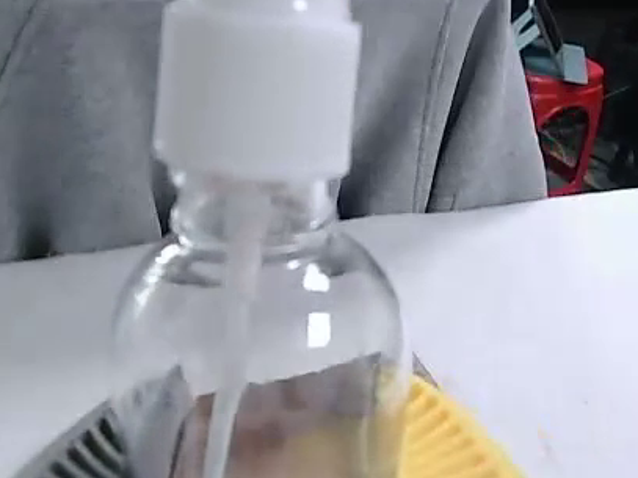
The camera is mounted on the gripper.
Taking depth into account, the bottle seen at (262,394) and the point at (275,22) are 2.2 inches apart.
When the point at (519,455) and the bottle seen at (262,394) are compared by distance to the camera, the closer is the bottle seen at (262,394).
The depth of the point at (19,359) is 13.1 inches.
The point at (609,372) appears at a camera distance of 15.3 inches.
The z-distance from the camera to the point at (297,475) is 4.6 inches.
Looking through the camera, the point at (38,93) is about 14.4 inches away.
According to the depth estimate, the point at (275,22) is 3.9 inches from the camera.
